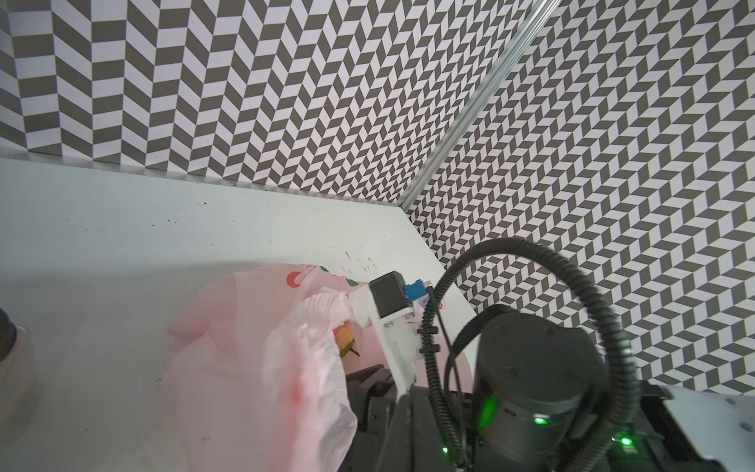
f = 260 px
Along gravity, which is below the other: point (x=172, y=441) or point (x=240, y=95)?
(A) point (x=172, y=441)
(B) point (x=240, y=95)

A

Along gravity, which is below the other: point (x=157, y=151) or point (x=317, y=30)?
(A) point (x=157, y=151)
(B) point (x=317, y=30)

A

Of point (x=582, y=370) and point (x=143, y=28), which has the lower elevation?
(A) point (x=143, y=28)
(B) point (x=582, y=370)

A

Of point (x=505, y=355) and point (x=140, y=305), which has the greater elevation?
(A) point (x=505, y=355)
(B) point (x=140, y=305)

A

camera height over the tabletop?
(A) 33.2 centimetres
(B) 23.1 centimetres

A

